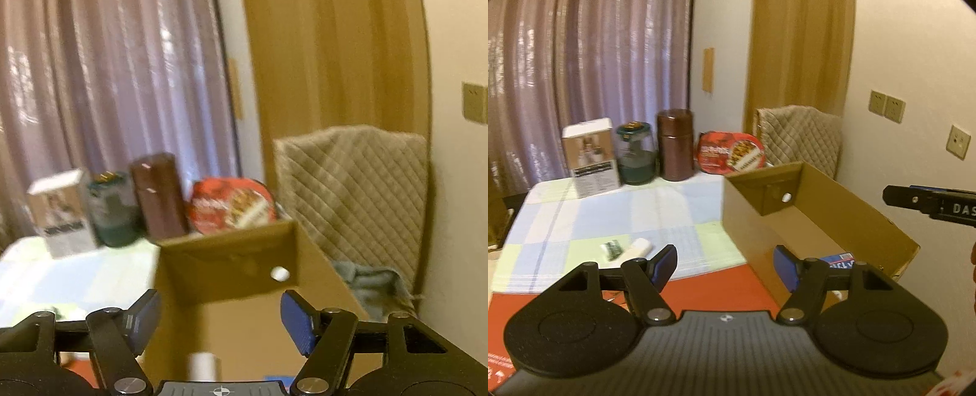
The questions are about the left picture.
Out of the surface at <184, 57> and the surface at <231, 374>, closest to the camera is the surface at <231, 374>.
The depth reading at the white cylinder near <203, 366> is 35.8 centimetres.
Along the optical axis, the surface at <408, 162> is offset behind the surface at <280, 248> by 24.8 centimetres.
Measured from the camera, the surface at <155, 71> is 140.5 centimetres away.
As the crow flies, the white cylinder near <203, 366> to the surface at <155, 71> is 139.6 centimetres.
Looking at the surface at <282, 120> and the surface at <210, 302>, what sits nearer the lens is the surface at <210, 302>.
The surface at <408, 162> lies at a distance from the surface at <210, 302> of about 60.0 centimetres.
